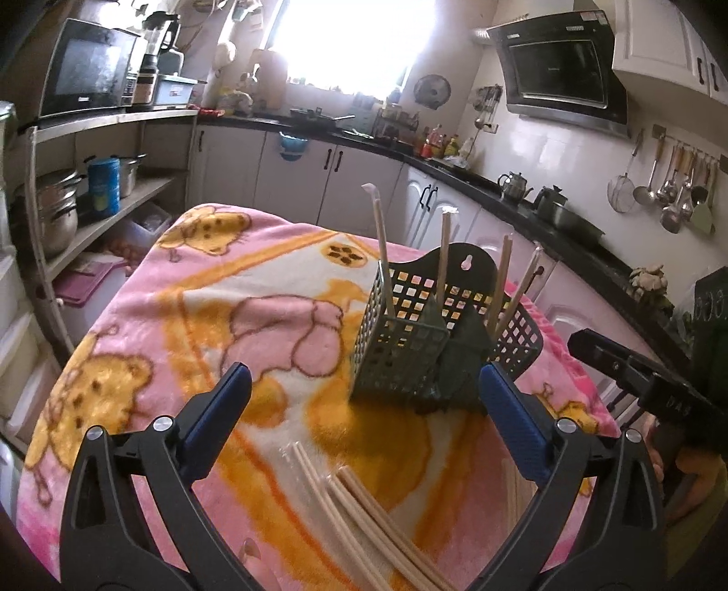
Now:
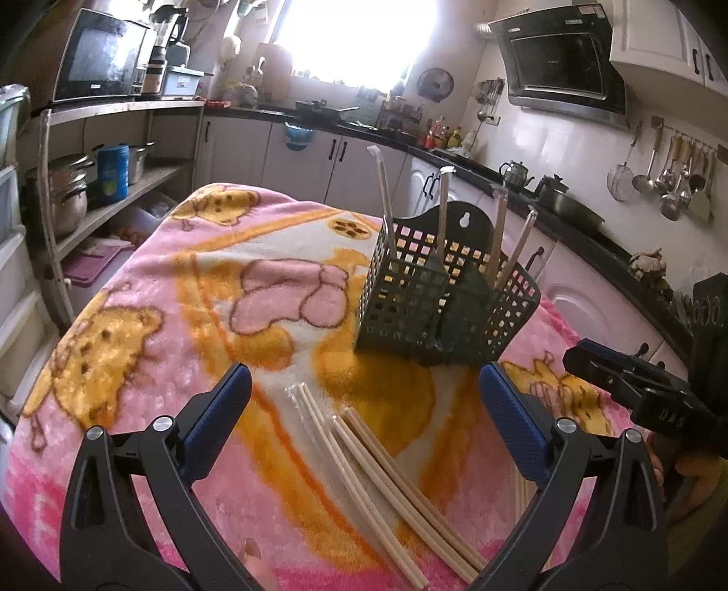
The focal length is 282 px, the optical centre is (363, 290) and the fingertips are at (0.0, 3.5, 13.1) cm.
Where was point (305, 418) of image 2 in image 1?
[301, 479]
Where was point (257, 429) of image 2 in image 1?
[253, 490]
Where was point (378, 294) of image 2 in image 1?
[374, 349]
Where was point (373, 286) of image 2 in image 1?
[369, 341]
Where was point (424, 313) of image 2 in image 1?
[422, 366]
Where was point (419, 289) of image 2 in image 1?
[417, 346]
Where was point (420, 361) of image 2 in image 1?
[416, 410]
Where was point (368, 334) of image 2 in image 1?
[363, 387]
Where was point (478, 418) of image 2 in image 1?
[474, 466]
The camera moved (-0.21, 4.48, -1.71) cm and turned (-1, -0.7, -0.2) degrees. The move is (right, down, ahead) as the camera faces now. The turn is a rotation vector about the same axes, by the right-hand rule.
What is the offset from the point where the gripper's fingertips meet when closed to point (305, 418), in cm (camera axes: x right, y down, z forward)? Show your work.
Same point in image 1: (301, 479)
Lens distortion: too large to triangulate
Estimated depth ≈ 20.4 cm
Right of the camera ≈ -4.6 cm
Down from the camera ≈ 10.3 cm
Offset = (right, down, depth) − fingertips = (-4.6, 10.3, 20.4) − (0.0, 3.5, 13.1) = (-4.6, 6.8, 7.3) cm
If I closed now, would that point be between the fingertips? no
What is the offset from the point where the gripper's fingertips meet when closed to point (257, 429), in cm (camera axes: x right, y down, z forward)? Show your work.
Same point in image 1: (253, 490)
Lens distortion: too large to triangulate
Estimated depth ≈ 18.3 cm
Right of the camera ≈ -8.0 cm
Down from the camera ≈ 10.5 cm
Offset = (right, down, depth) − fingertips = (-8.0, 10.5, 18.3) − (0.0, 3.5, 13.1) = (-8.0, 7.0, 5.2) cm
If I closed now, would that point be between the fingertips? no
